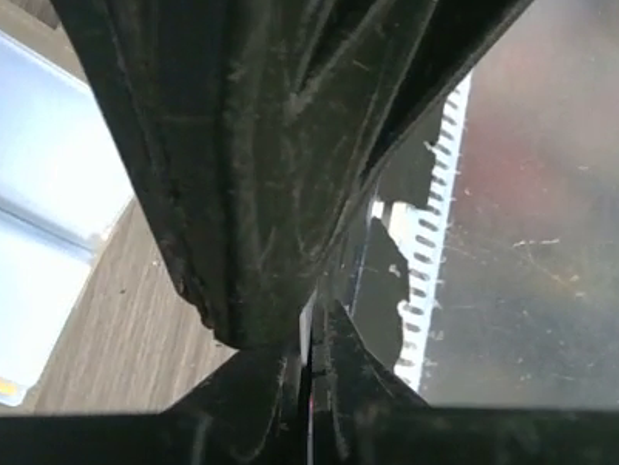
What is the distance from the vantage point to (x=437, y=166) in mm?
439

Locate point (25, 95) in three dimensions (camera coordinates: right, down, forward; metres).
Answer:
(-0.109, -0.053, 0.256)

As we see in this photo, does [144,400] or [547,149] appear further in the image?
[547,149]

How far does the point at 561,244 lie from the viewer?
52.2 cm

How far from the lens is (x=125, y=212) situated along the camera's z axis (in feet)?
1.02

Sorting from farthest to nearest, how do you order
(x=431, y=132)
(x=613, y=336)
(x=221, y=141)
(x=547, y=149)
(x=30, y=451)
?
1. (x=613, y=336)
2. (x=547, y=149)
3. (x=431, y=132)
4. (x=221, y=141)
5. (x=30, y=451)

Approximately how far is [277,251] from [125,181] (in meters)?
0.21

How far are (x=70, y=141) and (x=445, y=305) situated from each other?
0.864 feet

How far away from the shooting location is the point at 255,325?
0.09 m

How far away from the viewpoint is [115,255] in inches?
12.10

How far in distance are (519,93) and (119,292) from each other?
0.34 metres

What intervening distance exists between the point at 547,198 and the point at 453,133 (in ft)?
0.38

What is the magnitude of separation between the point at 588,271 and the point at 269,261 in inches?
20.39

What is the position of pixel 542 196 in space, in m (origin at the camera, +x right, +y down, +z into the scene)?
(0.180, -0.028, 0.511)

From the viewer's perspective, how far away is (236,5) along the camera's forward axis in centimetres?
5.1

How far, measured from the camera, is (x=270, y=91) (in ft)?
0.20

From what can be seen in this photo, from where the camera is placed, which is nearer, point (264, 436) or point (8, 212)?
point (264, 436)

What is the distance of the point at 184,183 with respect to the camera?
6.8 cm

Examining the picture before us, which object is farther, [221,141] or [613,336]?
[613,336]

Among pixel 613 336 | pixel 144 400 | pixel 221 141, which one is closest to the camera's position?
pixel 221 141

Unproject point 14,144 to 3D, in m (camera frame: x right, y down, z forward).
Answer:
(-0.115, -0.034, 0.260)

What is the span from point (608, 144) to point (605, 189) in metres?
0.04

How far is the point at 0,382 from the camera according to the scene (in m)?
0.26
